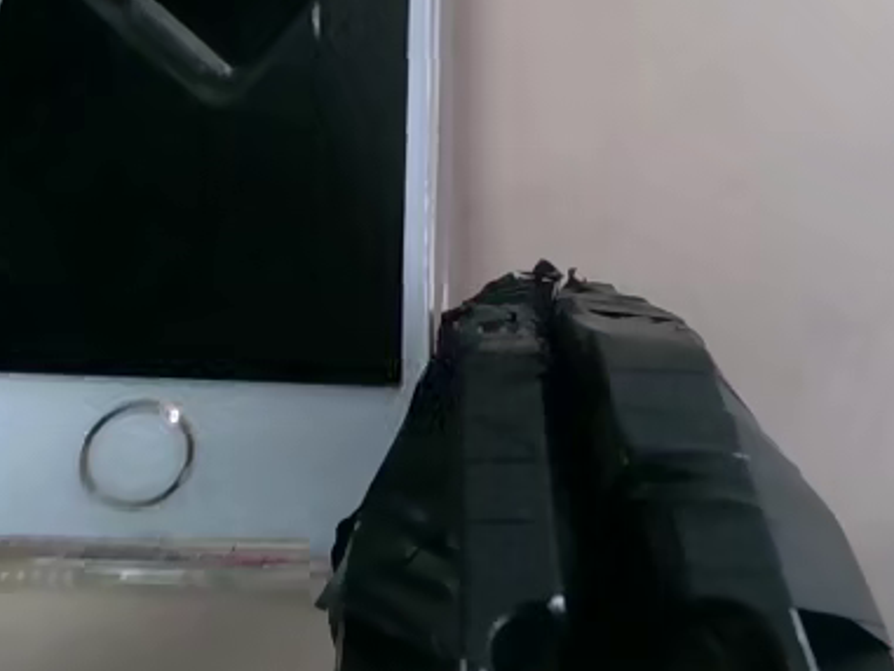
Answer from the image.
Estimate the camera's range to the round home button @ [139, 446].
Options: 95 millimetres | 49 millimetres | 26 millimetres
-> 95 millimetres
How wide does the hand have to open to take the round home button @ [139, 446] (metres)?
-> 0.011 metres
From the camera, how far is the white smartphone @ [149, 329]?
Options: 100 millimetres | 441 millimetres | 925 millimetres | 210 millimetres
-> 100 millimetres
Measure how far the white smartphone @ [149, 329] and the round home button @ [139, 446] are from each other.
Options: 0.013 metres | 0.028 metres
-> 0.013 metres
